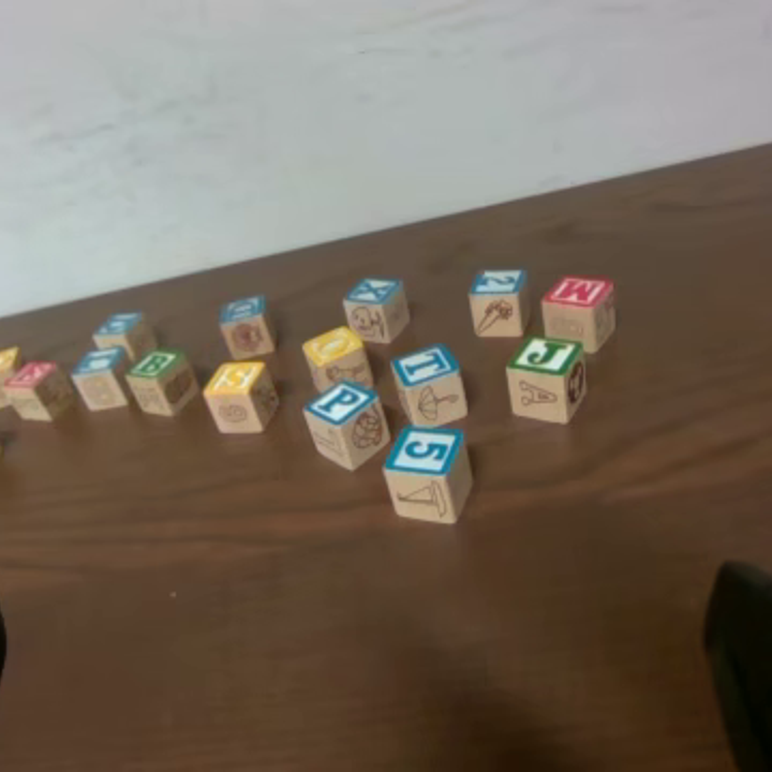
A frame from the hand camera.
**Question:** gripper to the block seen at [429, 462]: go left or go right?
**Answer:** right

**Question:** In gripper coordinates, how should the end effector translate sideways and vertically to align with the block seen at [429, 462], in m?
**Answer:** right: 0.037 metres, down: 0.086 metres

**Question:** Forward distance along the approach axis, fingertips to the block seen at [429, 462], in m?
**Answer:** 0.190 metres

